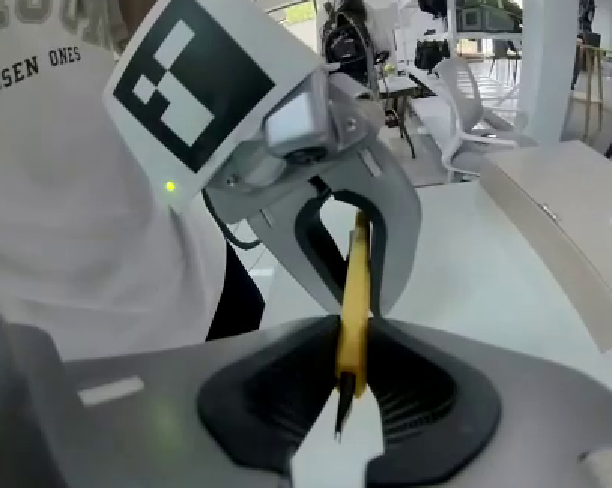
From the lens, the spot at <524, 263> is about 0.202 m away.
The spot at <263, 83> is at a depth of 0.084 m.
From where the picture was taken, the spot at <307, 140> is about 0.093 m away.
As the crow flies, the spot at <435, 149> to the spot at <460, 5> is 1.290 m.
Relative to the camera, the spot at <435, 149> sits at a depth of 1.795 m.
From the lens, the spot at <342, 207> is about 0.394 m away.
In this image, the depth of the spot at <460, 5> is roughly 0.680 m.
